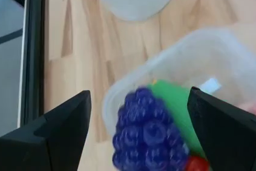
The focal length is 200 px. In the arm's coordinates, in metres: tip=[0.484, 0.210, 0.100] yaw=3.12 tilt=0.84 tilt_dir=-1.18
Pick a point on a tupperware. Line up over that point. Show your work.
Tupperware: pixel (227, 52)
Spot straight below the gripper: (154, 108)
Gap right in the image ≈ 0.062 m
Gap up in the image ≈ 0.061 m
Image right, in the arm's axes = (cos(yaw), sin(yaw)) = (cos(3.12), sin(3.12)) = (-1.000, 0.022)
Image up, in the arm's axes = (-sin(yaw), cos(yaw)) = (-0.022, -1.000)
Move = gap right · image right + gap up · image up = 0.062 · (-1.000, 0.022) + 0.061 · (-0.022, -1.000) = (-0.063, -0.060) m
Goal = tip + move = (0.484, 0.210) + (-0.063, -0.060) = (0.421, 0.150) m
Distance to move = √((-0.063)² + (-0.060)²) = 0.087 m
Lined up before moving (within 0.02 m)? 0.087 ≥ 0.02, so no
